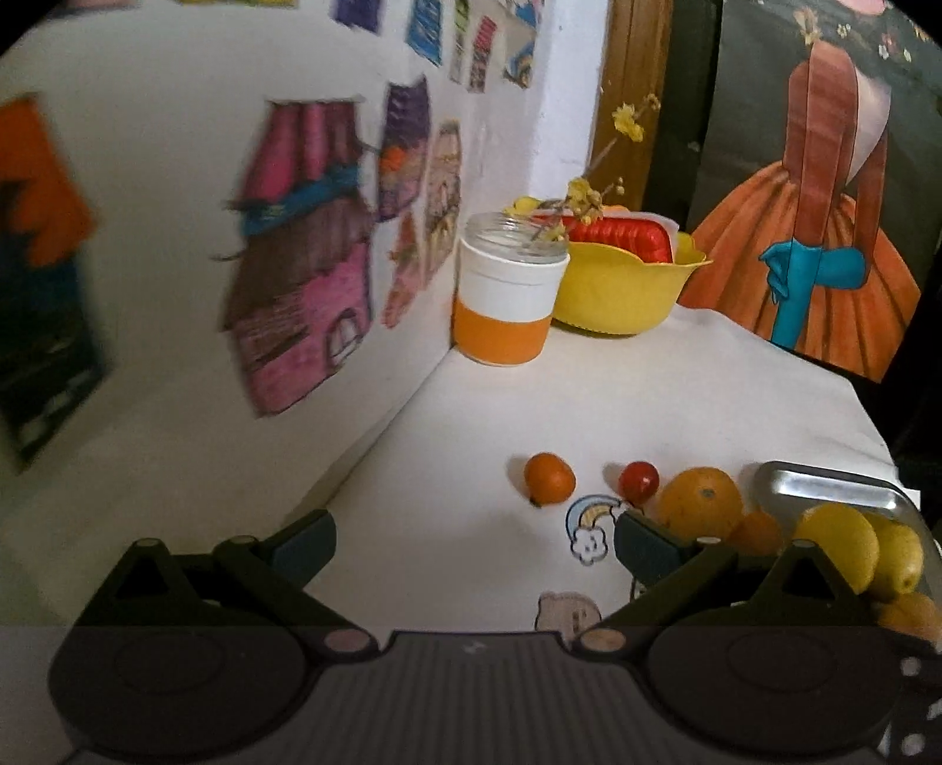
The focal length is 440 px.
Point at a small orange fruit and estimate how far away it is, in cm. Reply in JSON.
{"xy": [551, 479], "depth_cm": 22.2}
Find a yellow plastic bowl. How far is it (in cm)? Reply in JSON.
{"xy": [610, 293], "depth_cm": 35.3}
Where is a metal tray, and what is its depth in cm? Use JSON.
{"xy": [786, 489], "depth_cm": 25.0}
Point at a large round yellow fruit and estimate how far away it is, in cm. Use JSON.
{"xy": [835, 527], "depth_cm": 17.1}
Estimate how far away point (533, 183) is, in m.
0.502
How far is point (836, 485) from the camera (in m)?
0.249
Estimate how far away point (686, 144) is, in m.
0.569
